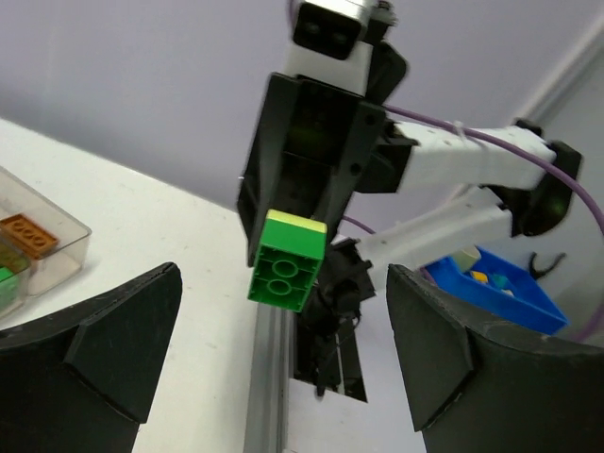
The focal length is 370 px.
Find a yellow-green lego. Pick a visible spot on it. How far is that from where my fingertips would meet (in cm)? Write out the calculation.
Where the fingertips would meet: pixel (281, 271), depth ≈ 14.9 cm
Yellow-green lego: pixel (290, 254), depth ≈ 18.8 cm
Ahead = object depth - fingertip depth = 18.8 - 14.9 = 3.9 cm
Right of the fingertips ≈ 0.3 cm
Down from the fingertips ≈ -0.4 cm
Straight-line distance = sqrt(ahead^2 + right^2 + down^2) = sqrt(3.9^2 + 0.3^2 + (-0.4)^2) = 3.9 cm
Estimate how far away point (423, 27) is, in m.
0.602
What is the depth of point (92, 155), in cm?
65.4
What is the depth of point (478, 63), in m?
0.637
